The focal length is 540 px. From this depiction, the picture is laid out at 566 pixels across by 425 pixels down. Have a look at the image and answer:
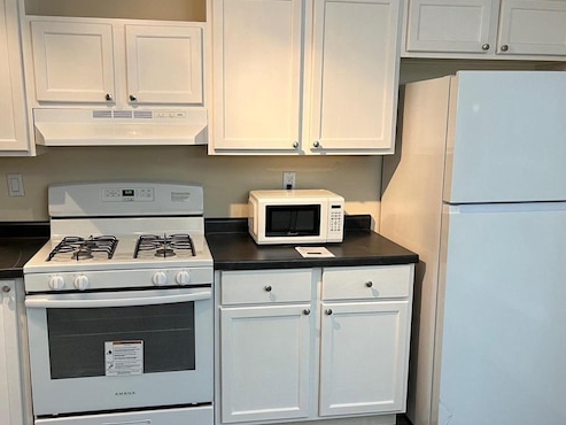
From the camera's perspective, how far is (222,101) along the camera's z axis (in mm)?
2445

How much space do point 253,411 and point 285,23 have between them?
5.78 ft

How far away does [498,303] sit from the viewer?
2363 millimetres

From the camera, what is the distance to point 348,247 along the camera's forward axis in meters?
2.59

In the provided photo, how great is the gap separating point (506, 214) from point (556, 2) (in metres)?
1.12

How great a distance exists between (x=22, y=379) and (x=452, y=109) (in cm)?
210

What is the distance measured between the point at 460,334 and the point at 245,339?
0.94 metres

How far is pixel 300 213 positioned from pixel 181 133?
0.67 metres

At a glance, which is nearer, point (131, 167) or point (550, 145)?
point (550, 145)

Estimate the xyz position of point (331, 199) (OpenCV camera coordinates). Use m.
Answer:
(0.23, -0.06, 2.59)

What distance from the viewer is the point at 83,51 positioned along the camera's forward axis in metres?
2.31

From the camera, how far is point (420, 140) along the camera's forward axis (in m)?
2.49

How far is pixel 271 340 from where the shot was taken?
2.39 m

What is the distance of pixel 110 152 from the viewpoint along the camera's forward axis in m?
2.69

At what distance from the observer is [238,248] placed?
2514mm

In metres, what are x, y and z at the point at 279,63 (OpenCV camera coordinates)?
(-0.02, -0.68, 2.46)

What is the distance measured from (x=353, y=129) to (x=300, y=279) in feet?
2.51

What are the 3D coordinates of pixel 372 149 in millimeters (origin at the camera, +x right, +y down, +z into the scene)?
(430, -301, 2619)

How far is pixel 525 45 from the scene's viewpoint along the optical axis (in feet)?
8.70
